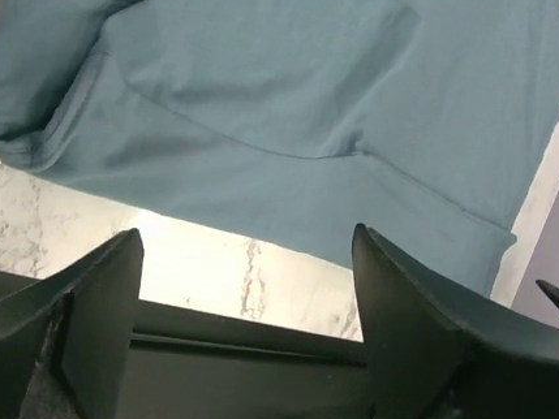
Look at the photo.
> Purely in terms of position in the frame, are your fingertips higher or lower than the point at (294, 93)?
Lower
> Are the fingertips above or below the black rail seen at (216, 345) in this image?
Above
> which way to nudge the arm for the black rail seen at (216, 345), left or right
Left
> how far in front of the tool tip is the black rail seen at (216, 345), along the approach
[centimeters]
5.6 centimetres
